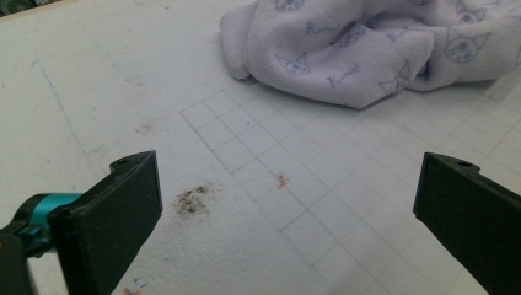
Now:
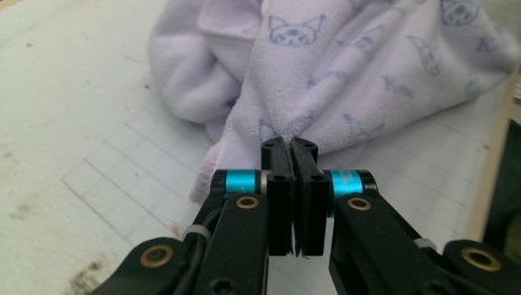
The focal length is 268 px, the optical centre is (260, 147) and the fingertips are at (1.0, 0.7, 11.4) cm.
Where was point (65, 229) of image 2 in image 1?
[179, 152]
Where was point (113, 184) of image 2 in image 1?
[225, 126]
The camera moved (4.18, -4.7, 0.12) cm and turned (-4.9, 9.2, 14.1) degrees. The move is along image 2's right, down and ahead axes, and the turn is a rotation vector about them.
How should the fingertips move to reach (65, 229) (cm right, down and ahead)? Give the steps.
Same point in image 1: (179, 152)
Lens distortion: small
Without the rotation = (179, 152) rotated by (4.9, -9.2, -14.1) degrees = (131, 155)
Parallax in y = 155 - 229 = -74 px
Pixels from centre = 155 - 147 = 8 px
Depth = (focal length * move down - pixels from centre * move ahead) / parallax = (268 * (-4.7) - 8 * 0.12) / (-74) = (-1259.6 - 0.96) / (-74) = -1260.56 / (-74) = 17.0 cm
Right of the camera = (x - centre x) * depth / focal length = (65 - 260) * 17.0 / 268 = -12.4 cm
Down from the camera = (y - centre y) * depth / focal length = (229 - 147) * 17.0 / 268 = 5.2 cm
Offset = (right, down, depth) - fingertips = (-12.4, 5.2, 17.0) - (1.0, 0.7, 11.4) = (-13.4, 4.5, 5.6) cm
Between the fingers? no
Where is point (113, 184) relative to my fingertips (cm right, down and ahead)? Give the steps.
Same point in image 1: (225, 126)
Lens distortion: small
Without the rotation = (225, 126) rotated by (4.9, -9.2, -14.1) degrees = (173, 117)
Parallax in y = 117 - 184 = -67 px
Pixels from centre = 117 - 147 = -30 px
Depth = (focal length * move down - pixels from centre * move ahead) / parallax = (268 * (-4.7) - (-30) * 0.12) / (-67) = (-1259.6 - (-3.6)) / (-67) = -1256 / (-67) = 18.7 cm
Right of the camera = (x - centre x) * depth / focal length = (113 - 260) * 18.7 / 268 = -10.3 cm
Down from the camera = (y - centre y) * depth / focal length = (184 - 147) * 18.7 / 268 = 2.6 cm
Offset = (right, down, depth) - fingertips = (-10.3, 2.6, 18.7) - (1.0, 0.7, 11.4) = (-11.3, 1.9, 7.3) cm
Between the fingers? no
